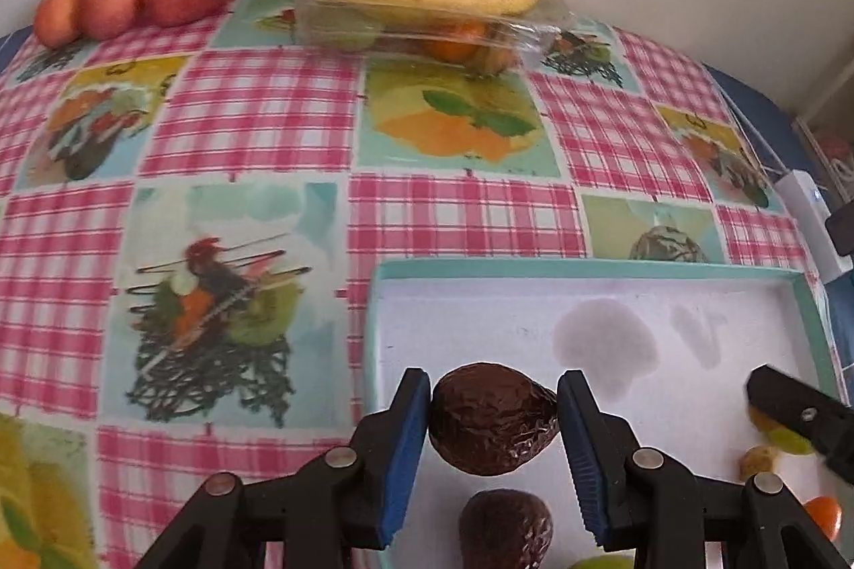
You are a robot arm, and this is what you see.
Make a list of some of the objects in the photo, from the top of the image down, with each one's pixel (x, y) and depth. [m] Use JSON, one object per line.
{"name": "green fruit", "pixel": [343, 29], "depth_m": 0.196}
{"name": "small orange fruit", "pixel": [462, 41], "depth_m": 0.218}
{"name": "white power strip", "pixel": [798, 190], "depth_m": 0.311}
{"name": "green fruit", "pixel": [785, 439], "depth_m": 0.178}
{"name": "small brown fruit", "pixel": [758, 459], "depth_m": 0.169}

